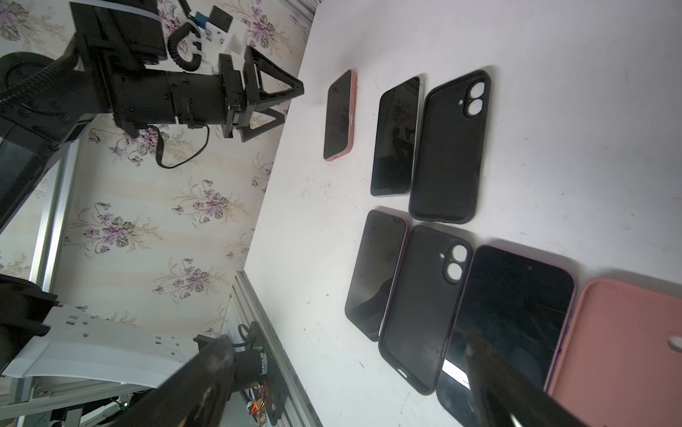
Input: Is the black phone case at (444,196) on the gripper's right or left side? Answer in JSON.
Output: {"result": "right"}
Input: How far away from the viewer does the pink phone case at (616,381) sit? In inches, please. Answer in JSON.
Output: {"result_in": 6.0}
Input: How deep is the black phone case at (444,196) relative to the fingertips, in the gripper's pointing direction? In inches, please. Answer in JSON.
Output: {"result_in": 7.0}
Input: Looking at the gripper, is the pink phone case at (616,381) off to its left or its right? Answer in JSON.
Output: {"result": "right"}
